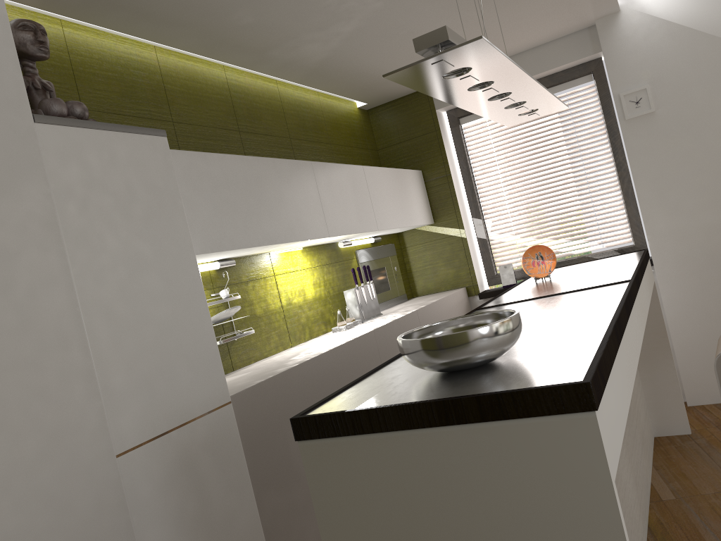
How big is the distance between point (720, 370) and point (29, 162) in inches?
106

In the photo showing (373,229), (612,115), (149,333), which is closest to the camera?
(149,333)

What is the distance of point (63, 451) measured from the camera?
1666 millimetres

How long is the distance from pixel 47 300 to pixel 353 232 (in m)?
2.17

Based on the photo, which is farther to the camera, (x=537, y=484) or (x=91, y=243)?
(x=91, y=243)

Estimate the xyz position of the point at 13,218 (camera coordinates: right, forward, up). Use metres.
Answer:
(-0.93, 1.68, 0.14)

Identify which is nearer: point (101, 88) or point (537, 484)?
point (537, 484)

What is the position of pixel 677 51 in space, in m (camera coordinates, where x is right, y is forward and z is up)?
(2.03, 4.00, 1.40)

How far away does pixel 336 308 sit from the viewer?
4.00 meters

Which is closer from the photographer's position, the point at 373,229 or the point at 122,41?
the point at 122,41

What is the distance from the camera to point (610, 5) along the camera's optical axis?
396 cm

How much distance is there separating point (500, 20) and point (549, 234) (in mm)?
1710

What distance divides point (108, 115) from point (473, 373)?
6.66 ft

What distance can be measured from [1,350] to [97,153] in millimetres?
705

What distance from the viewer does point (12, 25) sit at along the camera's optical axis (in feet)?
7.08

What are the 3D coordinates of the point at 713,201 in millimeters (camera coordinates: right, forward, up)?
(2262, 4001, 440)

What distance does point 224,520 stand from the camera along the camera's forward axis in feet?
6.98

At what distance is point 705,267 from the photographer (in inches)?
160

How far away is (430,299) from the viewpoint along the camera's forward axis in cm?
456

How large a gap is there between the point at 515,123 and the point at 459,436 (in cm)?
249

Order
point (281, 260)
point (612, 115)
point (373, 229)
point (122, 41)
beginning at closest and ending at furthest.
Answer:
point (122, 41) → point (281, 260) → point (373, 229) → point (612, 115)

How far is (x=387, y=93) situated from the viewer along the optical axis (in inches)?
187

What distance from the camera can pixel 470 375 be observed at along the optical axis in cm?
143
